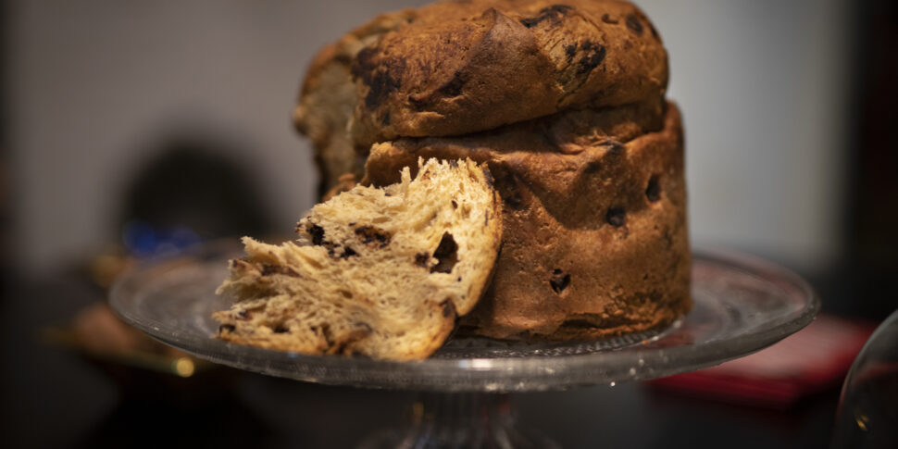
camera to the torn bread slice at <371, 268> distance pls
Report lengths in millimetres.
It's roughly 459 mm from the lens.

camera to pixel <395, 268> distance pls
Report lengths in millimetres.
It's roughly 456 mm from the lens.

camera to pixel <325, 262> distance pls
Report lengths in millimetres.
It's roughly 462 mm from the lens.

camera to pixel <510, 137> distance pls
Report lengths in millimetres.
It's roughly 504 mm from the lens.

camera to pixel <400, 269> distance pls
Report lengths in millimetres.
It's roughly 456 mm from the lens.

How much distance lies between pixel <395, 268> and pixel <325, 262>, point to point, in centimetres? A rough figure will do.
About 3 cm, straight-line.

